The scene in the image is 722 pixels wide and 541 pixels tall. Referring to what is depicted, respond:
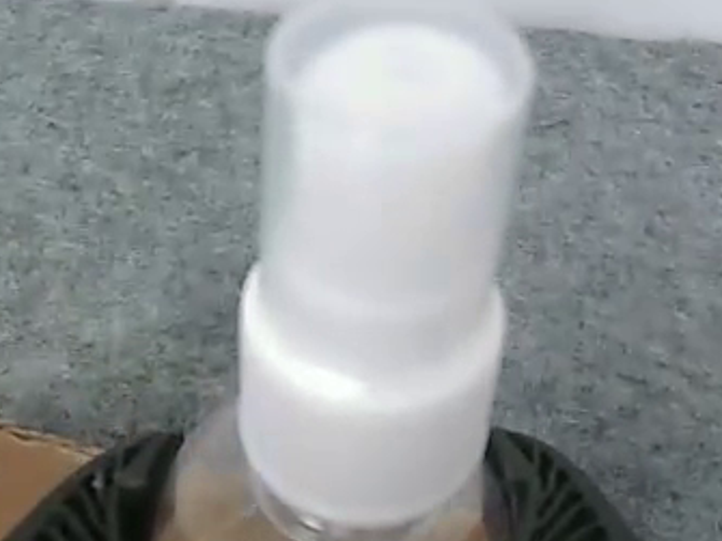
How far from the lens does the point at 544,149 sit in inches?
12.75

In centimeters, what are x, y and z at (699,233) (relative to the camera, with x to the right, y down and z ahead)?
(10.7, -1.2, 30.7)

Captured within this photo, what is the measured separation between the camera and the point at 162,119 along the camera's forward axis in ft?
1.09

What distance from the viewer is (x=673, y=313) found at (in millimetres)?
292

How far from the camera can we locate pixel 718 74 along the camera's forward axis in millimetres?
348

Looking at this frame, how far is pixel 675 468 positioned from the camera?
0.27 meters

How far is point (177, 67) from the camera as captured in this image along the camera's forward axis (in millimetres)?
346

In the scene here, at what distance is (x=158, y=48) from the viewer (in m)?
0.35

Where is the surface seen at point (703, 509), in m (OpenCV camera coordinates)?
(0.091, 0.064, 0.260)

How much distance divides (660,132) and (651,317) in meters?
0.07

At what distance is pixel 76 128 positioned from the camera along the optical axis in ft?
1.08

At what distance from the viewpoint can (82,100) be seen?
0.34 metres

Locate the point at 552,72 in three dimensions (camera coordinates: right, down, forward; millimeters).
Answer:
(68, -70, 344)

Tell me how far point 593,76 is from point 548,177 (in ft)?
0.17
